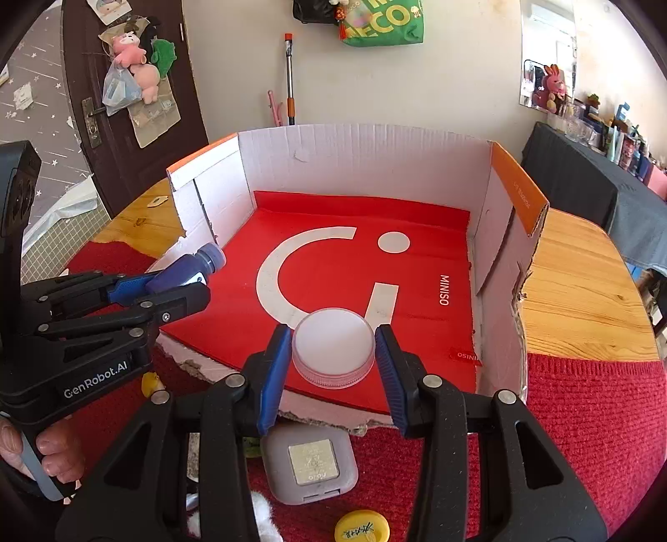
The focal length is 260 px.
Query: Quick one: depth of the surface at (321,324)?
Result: 11.9 cm
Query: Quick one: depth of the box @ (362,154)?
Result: 23.7 cm
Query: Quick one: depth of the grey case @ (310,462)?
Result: 10.1 cm
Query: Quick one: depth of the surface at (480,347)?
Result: 15.7 cm
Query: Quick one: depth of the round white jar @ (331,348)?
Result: 11.1 cm
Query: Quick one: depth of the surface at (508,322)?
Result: 12.5 cm
